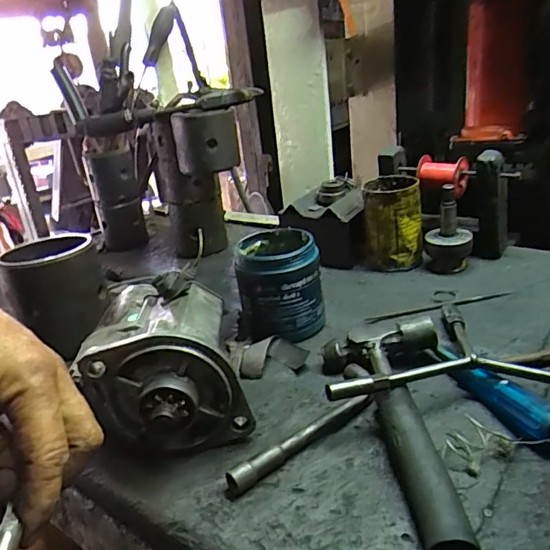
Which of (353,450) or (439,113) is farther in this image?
(439,113)

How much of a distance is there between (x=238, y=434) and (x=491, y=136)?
0.716 m

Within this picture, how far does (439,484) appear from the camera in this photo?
0.296 meters

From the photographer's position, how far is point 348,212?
677 millimetres

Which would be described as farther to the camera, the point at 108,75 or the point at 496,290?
the point at 108,75

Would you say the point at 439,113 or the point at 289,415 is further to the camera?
the point at 439,113

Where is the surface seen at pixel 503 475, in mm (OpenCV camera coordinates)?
(154, 135, 333)

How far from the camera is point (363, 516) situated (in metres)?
0.315

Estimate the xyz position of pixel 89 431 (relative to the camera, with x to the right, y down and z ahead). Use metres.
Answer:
(-0.108, 0.091, 0.286)

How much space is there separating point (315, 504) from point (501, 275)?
410 mm

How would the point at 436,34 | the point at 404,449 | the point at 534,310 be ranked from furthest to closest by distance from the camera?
the point at 436,34 → the point at 534,310 → the point at 404,449

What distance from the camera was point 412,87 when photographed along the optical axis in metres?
1.084

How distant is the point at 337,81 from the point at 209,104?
56.9 cm

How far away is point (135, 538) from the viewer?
14.13 inches

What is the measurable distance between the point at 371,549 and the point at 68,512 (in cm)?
26.6

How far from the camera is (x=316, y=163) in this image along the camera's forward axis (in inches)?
39.05

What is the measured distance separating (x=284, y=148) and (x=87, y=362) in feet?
2.411

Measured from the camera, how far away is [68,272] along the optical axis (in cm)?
55.6

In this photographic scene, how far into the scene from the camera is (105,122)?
0.729 meters

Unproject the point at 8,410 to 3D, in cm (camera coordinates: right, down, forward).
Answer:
(-13.5, 6.9, 25.1)

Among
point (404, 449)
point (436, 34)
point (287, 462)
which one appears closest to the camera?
point (404, 449)

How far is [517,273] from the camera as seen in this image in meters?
0.613

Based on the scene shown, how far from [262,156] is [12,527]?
210.8cm
